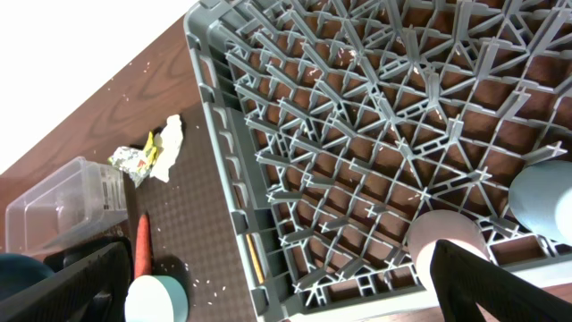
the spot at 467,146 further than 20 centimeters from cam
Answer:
yep
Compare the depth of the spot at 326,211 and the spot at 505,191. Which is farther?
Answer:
the spot at 326,211
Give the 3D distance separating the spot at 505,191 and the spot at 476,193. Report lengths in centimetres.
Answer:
approximately 2.7 centimeters
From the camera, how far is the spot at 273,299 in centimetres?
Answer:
approximately 35.6 centimeters
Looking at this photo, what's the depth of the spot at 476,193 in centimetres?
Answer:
approximately 31.9 centimeters
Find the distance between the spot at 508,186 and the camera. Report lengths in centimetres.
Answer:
approximately 30.8 centimeters
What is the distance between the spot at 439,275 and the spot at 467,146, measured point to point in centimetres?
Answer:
approximately 29.8 centimeters
